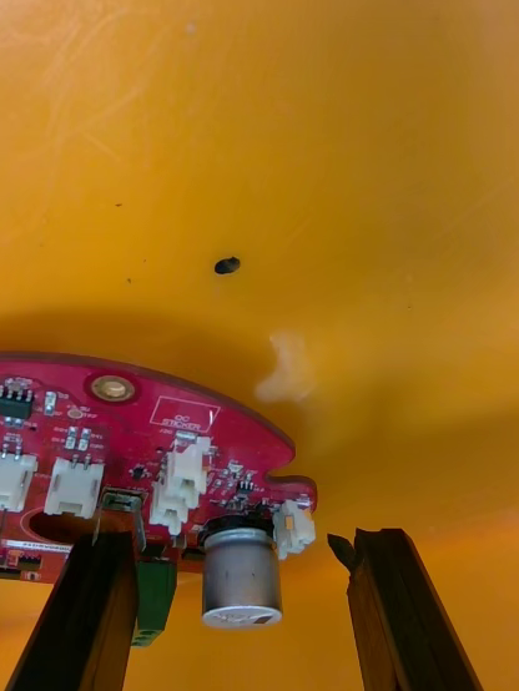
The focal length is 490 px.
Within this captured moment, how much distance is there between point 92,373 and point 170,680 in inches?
3.85

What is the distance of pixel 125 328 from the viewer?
83 mm

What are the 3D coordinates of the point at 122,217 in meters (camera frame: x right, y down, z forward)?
(-0.020, -0.019, 0.071)

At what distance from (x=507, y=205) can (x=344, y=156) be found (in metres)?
0.028

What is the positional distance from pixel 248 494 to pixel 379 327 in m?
0.040

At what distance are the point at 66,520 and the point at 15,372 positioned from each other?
51 mm

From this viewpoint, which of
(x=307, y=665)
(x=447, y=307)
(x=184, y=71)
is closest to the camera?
(x=184, y=71)

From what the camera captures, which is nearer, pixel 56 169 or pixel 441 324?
pixel 56 169

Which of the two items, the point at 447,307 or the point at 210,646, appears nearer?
the point at 447,307

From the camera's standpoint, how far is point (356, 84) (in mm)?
63

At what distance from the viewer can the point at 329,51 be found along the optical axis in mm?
60

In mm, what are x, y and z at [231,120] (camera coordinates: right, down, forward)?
(-4, -30, 64)

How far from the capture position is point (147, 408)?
7.5 cm

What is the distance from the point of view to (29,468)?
81 mm

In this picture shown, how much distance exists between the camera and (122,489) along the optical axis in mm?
92

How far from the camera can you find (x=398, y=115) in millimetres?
66

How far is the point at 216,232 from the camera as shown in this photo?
0.074 meters

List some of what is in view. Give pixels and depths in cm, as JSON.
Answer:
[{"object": "board", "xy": [124, 453], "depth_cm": 8.3}]
